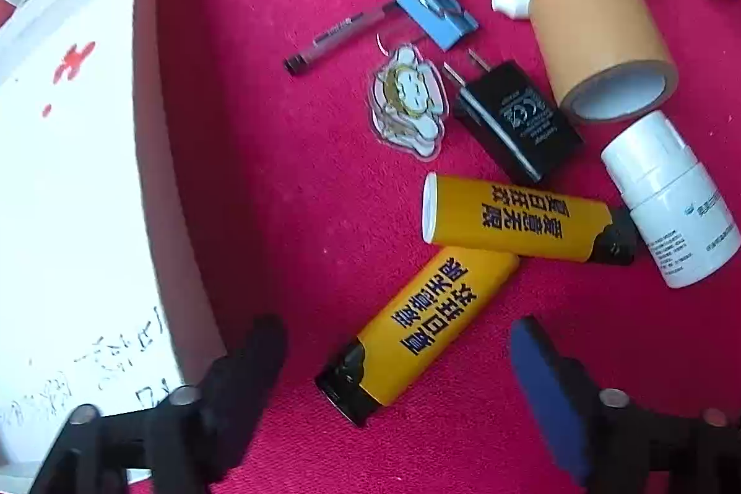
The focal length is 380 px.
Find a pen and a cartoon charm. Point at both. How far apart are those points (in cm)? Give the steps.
Pen: at (345, 32), depth ≈ 14.7 cm
Cartoon charm: at (408, 99), depth ≈ 13.1 cm
Offset across the image ≈ 4.6 cm
Depth offset = 14.7 - 13.1 = 1.6 cm
Total distance = sqrt(offset across the image^2 + depth offset^2) = sqrt(4.6^2 + 1.6^2) = 4.9 cm
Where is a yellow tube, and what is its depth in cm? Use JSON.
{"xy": [421, 329], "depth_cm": 11.7}
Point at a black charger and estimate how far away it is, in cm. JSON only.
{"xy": [517, 124], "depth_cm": 12.1}
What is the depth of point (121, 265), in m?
0.134
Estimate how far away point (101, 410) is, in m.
0.120
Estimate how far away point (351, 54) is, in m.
0.151
